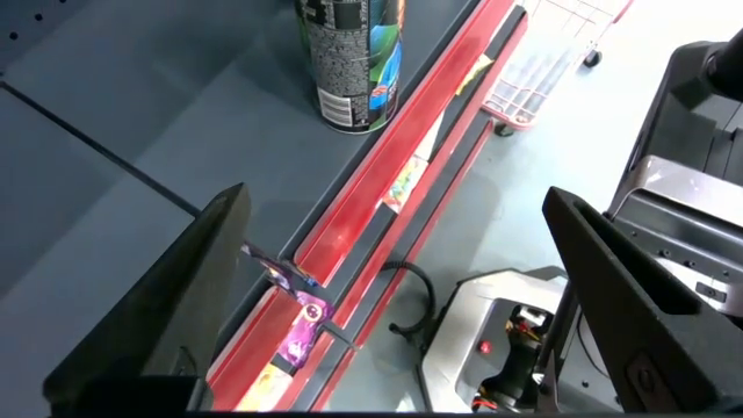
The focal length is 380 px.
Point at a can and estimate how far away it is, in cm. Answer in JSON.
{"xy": [350, 28], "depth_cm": 21.1}
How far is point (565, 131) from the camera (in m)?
1.425
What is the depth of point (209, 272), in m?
0.093
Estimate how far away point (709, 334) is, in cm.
7.8
